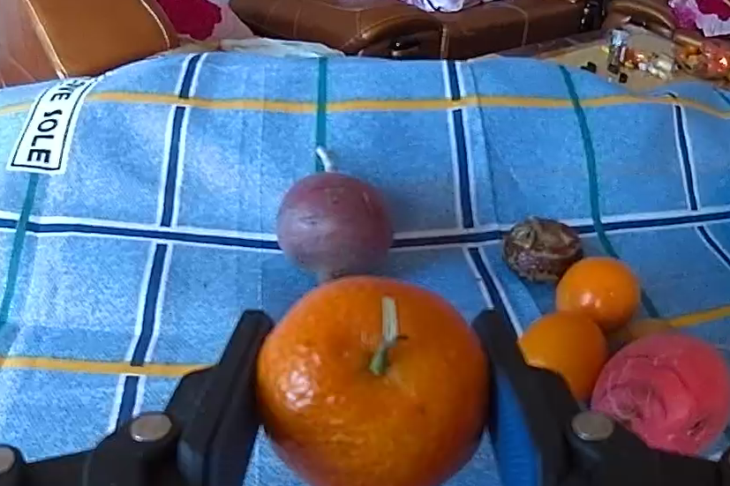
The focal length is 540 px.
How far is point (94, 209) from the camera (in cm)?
25.2
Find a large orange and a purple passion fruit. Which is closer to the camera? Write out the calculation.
Large orange: at (372, 389), depth ≈ 8.7 cm
Purple passion fruit: at (335, 226), depth ≈ 22.6 cm
Depths: 8.7 < 22.6
Closer to the camera: large orange
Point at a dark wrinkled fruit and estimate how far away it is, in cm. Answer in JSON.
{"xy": [543, 248], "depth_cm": 24.8}
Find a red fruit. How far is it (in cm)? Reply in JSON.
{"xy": [664, 393], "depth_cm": 14.3}
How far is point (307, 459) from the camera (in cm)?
8.8
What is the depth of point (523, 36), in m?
2.614
